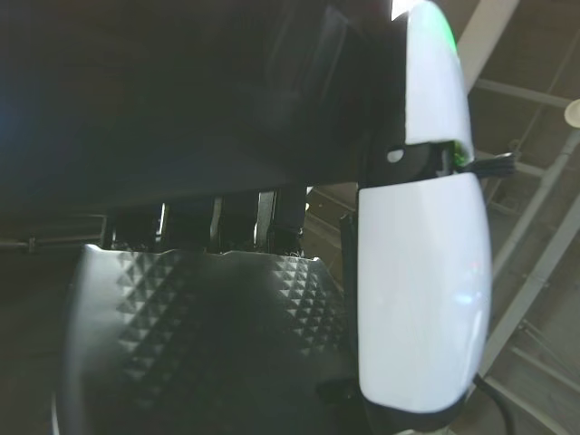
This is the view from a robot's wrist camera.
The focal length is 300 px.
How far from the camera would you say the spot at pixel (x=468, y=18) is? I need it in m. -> About 1.757 m.
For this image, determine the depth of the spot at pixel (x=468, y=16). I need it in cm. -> About 175.7 cm.
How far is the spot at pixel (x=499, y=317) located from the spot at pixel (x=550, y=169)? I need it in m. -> About 0.968 m.
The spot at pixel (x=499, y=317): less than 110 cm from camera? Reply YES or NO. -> NO.
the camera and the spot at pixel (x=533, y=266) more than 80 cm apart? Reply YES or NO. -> YES.
